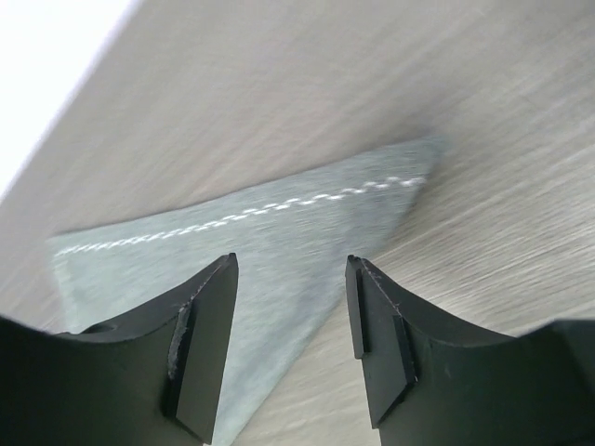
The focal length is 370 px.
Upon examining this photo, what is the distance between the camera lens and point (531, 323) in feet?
0.658

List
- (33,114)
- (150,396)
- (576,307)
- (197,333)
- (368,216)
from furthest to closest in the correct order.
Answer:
(33,114) → (368,216) → (576,307) → (197,333) → (150,396)

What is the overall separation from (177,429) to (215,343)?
0.103ft

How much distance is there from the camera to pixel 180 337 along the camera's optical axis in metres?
0.081

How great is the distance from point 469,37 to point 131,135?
0.310 m

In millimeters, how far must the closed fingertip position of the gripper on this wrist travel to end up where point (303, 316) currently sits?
138

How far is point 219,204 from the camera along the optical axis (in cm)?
30.8

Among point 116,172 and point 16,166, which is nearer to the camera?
point 116,172

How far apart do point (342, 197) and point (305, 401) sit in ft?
0.531

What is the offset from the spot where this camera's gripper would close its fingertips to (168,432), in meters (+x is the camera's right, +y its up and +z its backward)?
(-0.026, -0.029, 0.069)

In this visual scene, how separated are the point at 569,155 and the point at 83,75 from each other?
452 millimetres

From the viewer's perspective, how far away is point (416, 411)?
70 millimetres

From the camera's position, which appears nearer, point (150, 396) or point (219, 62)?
point (150, 396)

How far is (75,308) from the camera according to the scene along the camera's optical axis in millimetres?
445

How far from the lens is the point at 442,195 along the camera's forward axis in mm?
219

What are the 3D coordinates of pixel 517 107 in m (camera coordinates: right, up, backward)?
(0.119, 0.063, -0.196)

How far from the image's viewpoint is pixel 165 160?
34.1cm

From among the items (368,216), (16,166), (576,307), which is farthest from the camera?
(16,166)

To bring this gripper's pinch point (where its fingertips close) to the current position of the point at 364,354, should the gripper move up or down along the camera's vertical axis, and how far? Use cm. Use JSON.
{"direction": "down", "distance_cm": 2.6}

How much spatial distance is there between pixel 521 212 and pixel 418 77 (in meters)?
0.099

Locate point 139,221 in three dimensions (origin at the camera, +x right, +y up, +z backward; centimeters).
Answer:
(-16.0, 0.1, -36.6)

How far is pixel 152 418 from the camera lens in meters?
0.071

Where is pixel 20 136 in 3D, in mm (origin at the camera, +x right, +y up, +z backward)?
(-344, 107, -445)

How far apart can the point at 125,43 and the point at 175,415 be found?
38.3 cm

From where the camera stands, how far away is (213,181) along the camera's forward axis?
0.312 meters

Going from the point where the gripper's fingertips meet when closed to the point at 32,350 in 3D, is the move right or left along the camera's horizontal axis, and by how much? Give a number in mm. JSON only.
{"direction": "left", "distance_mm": 28}
